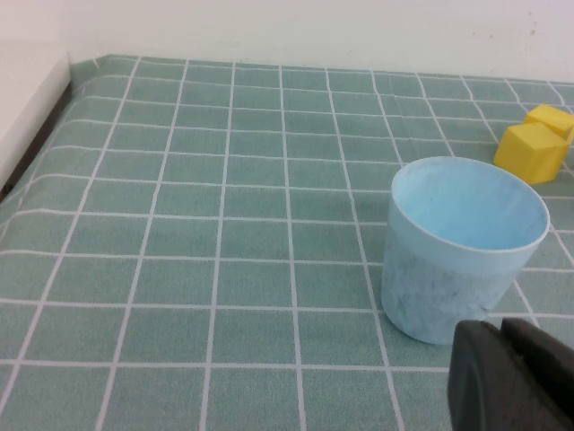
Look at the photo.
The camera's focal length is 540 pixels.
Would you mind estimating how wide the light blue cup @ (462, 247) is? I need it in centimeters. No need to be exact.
roughly 7 centimeters

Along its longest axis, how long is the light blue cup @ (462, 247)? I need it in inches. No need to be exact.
I'd guess 4 inches.

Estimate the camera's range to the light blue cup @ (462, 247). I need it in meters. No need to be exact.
Depth: 0.25 meters.

